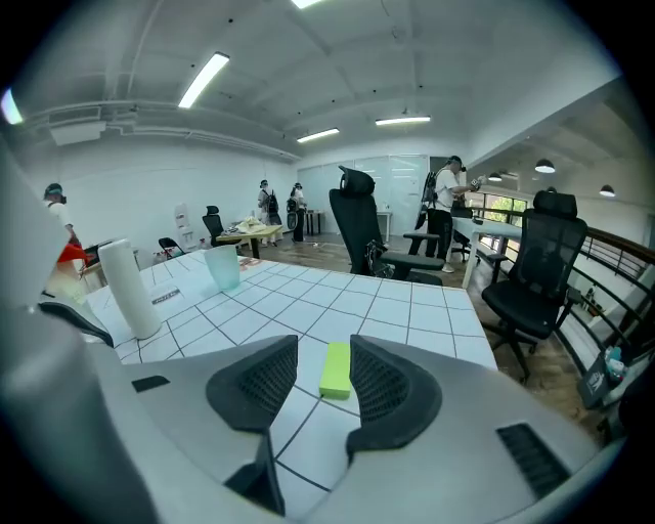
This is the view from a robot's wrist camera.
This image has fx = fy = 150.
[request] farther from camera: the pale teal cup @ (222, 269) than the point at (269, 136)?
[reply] no
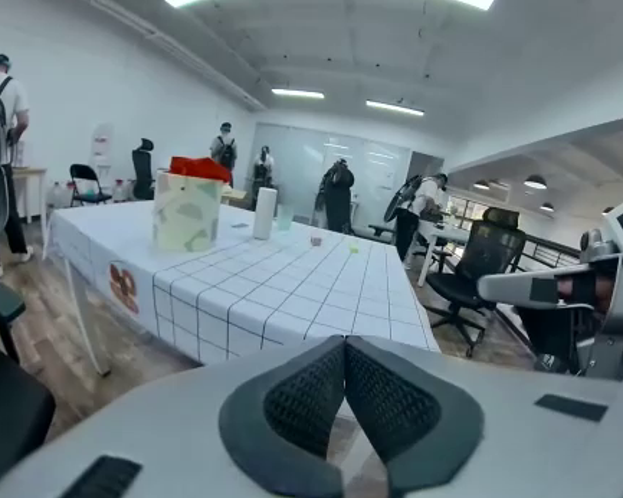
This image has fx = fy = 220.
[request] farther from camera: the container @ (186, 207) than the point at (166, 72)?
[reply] no
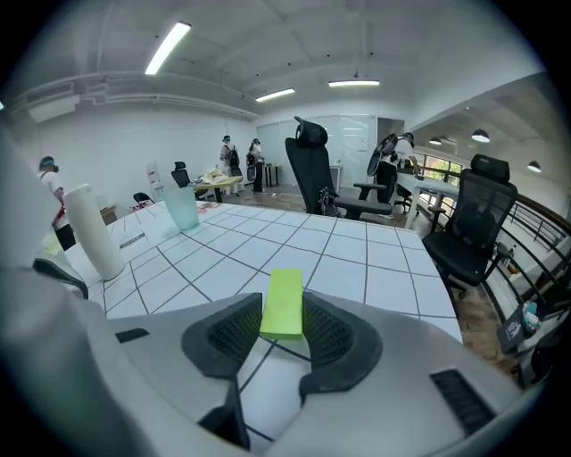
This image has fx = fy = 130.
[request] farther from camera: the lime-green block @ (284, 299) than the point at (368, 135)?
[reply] no
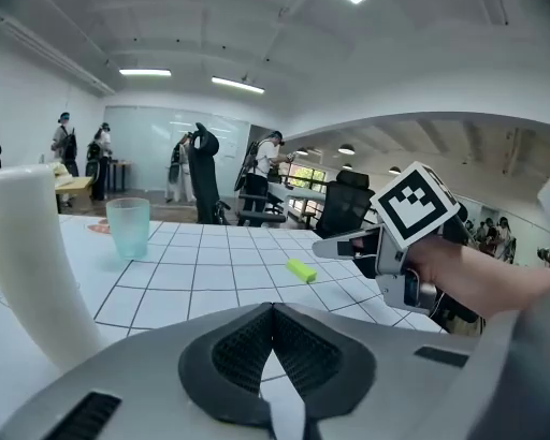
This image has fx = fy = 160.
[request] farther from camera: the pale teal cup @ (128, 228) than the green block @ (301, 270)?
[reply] no
